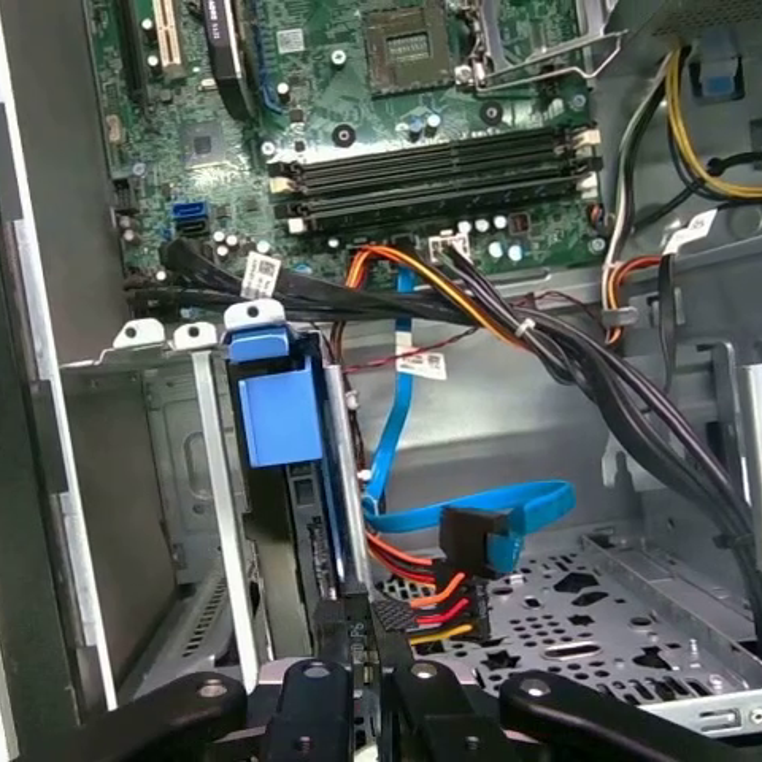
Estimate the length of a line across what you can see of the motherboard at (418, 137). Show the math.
Real size ≈ 24.0 cm
Endpoints: (106, 140), (595, 136)
Size in pixels = √((595 - 106)² + (140 - 136)²) = 489 px
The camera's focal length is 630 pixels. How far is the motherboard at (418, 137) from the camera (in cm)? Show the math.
Distance from the camera = focal length · real size / size in pixels = 630 · 24.0 / 489 = 30.9 cm
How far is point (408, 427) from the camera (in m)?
0.342
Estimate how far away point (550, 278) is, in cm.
32.5
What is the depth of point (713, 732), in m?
0.175
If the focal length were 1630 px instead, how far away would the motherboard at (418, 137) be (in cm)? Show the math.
Distance from the camera = focal length · real size / size in pixels = 1630 · 24.0 / 489 = 80.0 cm
